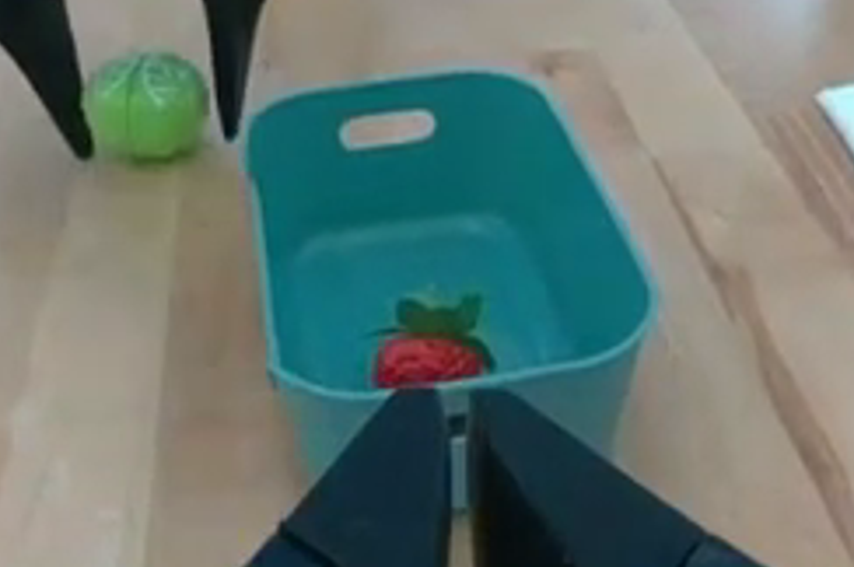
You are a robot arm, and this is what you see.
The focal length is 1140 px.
> From this view, does the light green round toy appear narrower than 2.7 centimeters?
A: No B: Yes
A
> Relative to the red strawberry at [432, 351], is the teal tub at [425, 187] up or down in the image?
A: up B: down
A
> Where the light green round toy is the reference, is the red strawberry at [432, 351] right or left of it in the photo?
A: left B: right
B
> The light green round toy: which way does the teal tub at [425, 187] have to move to get there, right or left?
A: left B: right
A
> If the robot picked up the light green round toy, which way would it have to carry it in the image to reach the teal tub at [425, 187], down or up?
A: up B: down
B
